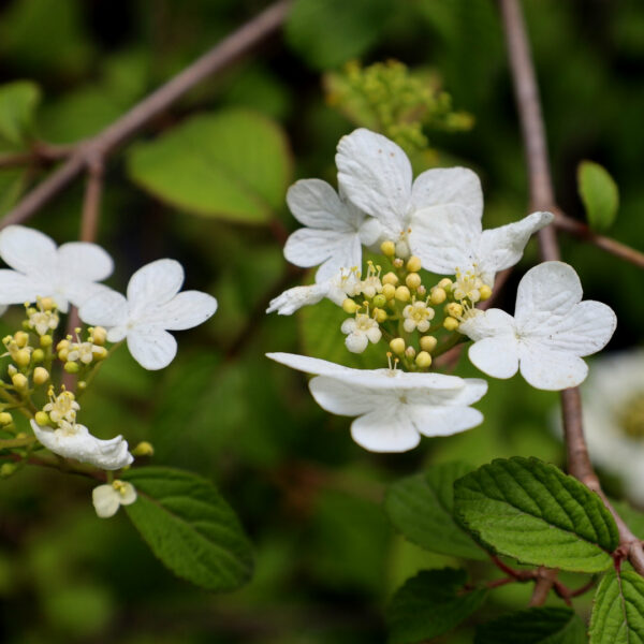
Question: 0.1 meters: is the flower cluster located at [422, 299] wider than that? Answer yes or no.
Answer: no

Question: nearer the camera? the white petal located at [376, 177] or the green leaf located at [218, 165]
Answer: the white petal

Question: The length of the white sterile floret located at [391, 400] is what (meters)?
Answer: 0.032 meters

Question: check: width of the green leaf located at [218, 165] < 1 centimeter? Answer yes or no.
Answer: no

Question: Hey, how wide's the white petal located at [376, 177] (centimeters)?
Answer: 1.2 centimeters

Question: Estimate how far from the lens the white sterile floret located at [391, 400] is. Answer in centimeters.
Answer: 18.1 centimeters

